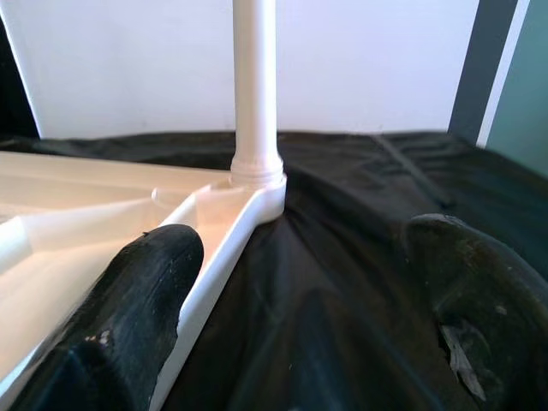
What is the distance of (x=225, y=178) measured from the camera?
30.9cm

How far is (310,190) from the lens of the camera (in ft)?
1.11

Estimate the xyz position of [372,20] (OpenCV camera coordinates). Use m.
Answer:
(0.147, -0.273, 0.516)

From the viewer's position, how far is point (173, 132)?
52.1 centimetres

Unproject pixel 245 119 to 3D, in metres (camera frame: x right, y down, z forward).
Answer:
(-0.024, -0.068, 0.284)

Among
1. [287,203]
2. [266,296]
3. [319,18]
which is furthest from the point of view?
[319,18]

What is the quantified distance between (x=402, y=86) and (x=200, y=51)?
321mm

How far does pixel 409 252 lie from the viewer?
0.09m

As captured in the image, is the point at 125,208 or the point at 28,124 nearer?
the point at 125,208

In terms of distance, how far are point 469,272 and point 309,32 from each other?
1.673ft

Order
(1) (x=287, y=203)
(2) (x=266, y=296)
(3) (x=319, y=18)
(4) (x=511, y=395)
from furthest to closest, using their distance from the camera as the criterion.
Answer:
(3) (x=319, y=18) > (1) (x=287, y=203) > (2) (x=266, y=296) > (4) (x=511, y=395)

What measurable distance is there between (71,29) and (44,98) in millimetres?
113

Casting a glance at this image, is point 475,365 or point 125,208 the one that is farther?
point 125,208

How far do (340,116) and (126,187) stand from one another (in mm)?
379

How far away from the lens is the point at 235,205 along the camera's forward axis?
0.962ft

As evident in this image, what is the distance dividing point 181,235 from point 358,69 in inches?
20.53

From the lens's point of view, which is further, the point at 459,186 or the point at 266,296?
the point at 459,186

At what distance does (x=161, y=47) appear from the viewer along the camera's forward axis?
0.51m

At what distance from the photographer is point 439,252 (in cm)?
8.1

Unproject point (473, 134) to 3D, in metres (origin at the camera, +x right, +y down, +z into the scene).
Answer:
(0.342, -0.115, 0.586)

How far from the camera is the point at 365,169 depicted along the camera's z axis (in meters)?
0.41

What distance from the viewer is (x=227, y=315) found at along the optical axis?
0.20 metres

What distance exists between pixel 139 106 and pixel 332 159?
31.3 centimetres
